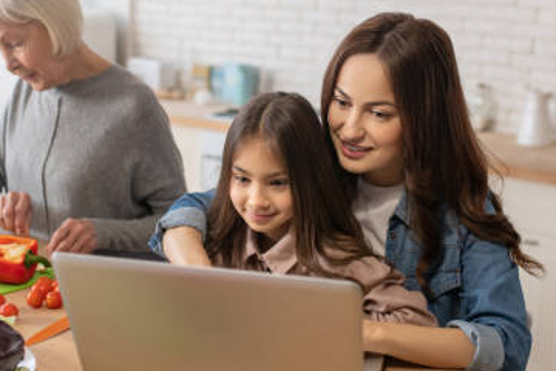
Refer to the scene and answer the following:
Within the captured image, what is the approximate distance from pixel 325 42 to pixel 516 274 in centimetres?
284

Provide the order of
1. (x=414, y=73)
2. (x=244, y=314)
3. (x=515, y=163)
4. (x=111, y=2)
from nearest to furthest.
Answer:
(x=244, y=314)
(x=414, y=73)
(x=515, y=163)
(x=111, y=2)

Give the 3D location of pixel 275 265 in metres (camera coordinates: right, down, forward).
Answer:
(0.00, 0.15, 1.50)

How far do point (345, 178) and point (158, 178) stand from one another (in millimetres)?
757

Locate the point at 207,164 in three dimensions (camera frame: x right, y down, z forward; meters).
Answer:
(-0.34, -0.10, 3.98)

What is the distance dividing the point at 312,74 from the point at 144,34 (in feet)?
4.01

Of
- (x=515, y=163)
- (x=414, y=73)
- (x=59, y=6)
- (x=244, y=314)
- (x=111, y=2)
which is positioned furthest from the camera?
(x=111, y=2)

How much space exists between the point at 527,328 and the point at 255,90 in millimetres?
3102

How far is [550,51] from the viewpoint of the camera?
3.56 m

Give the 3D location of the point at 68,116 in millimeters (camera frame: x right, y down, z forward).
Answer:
(-584, -192, 2263)

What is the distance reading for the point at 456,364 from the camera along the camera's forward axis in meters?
1.37

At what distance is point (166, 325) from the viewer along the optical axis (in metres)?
1.11

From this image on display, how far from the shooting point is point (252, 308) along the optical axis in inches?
41.4

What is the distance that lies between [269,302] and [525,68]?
9.50ft

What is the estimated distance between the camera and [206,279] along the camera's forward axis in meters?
1.05

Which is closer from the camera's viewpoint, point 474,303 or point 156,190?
point 474,303

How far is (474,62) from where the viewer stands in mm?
3762

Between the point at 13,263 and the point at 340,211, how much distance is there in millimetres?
728

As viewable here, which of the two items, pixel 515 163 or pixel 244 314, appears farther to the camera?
pixel 515 163

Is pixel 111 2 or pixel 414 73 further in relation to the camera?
pixel 111 2

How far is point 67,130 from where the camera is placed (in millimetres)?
2261

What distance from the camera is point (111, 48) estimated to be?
16.1ft

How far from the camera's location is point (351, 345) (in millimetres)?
1058
